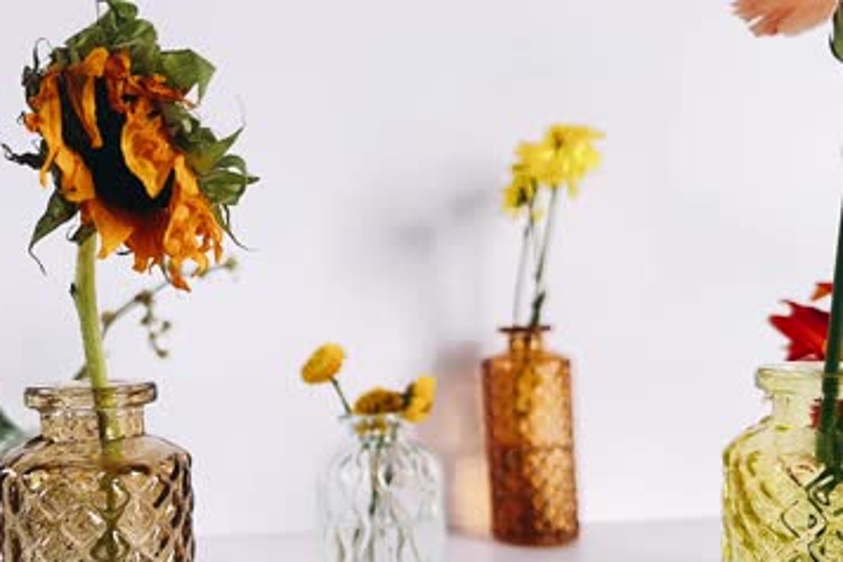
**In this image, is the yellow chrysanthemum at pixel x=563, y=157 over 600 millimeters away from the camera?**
yes

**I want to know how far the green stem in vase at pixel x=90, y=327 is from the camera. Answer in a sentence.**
The depth is 535 millimeters.

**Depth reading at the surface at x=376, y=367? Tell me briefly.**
Roughly 883 millimeters from the viewpoint.

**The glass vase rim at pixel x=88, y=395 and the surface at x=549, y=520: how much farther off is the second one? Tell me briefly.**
Looks like 304 millimeters.

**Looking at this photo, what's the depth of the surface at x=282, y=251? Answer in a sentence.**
I'd estimate 873 millimeters.

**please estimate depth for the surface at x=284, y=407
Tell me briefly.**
Maybe 879 millimeters.

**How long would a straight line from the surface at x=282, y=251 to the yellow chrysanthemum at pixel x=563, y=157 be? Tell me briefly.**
approx 159 millimeters

